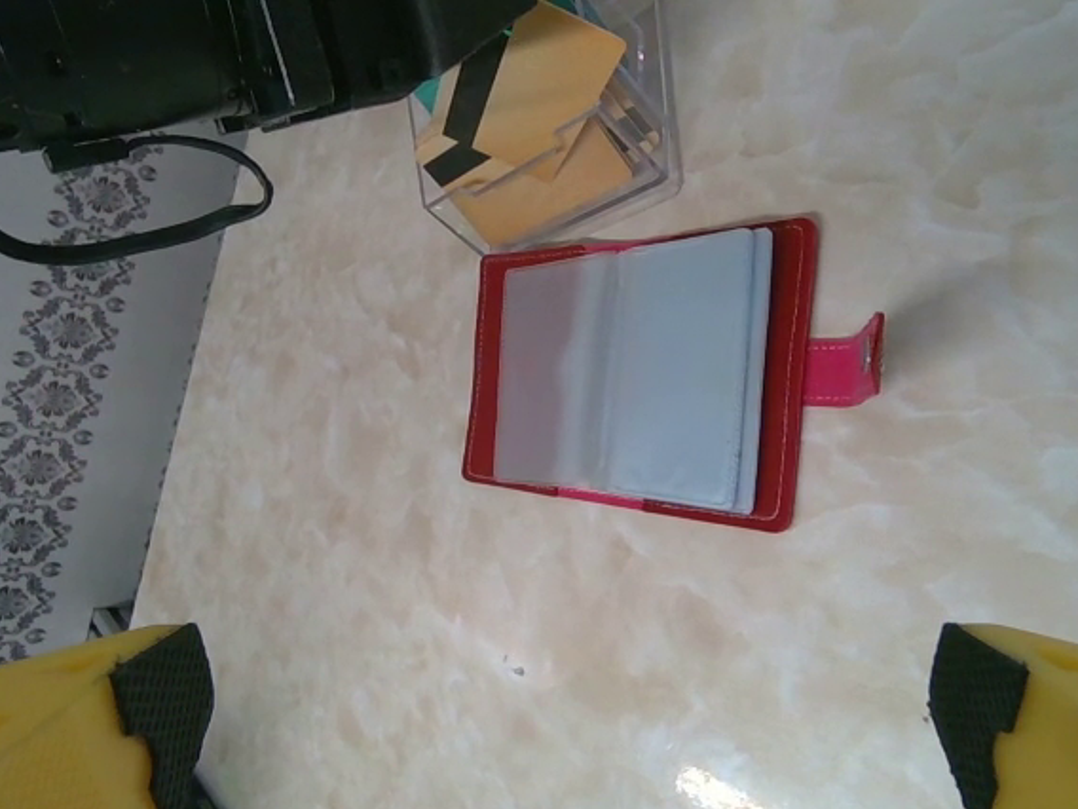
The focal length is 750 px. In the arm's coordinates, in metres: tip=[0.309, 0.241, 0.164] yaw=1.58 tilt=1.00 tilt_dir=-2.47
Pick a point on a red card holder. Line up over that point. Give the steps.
Red card holder: at (826, 373)
Spot straight below the gripper: (960, 621)
Error right in the image ~ -0.028 m
Error up in the image ~ 0.074 m
Image right, in the arm's axes = (cos(yaw), sin(yaw)) = (cos(1.58), sin(1.58)) = (-0.009, 1.000)
Image up, in the arm's axes = (-sin(yaw), cos(yaw)) = (-1.000, -0.009)
Move = error right * image right + error up * image up = -0.028 * (-0.009, 1.000) + 0.074 * (-1.000, -0.009) = (-0.074, -0.029) m
Goal = tip + move = (0.309, 0.241) + (-0.074, -0.029) = (0.235, 0.212) m
Distance to move = sqrt((-0.074)**2 + (-0.029)**2) = 0.079 m
Lined up already (within 0.02 m)? 0.079 >= 0.02, so no
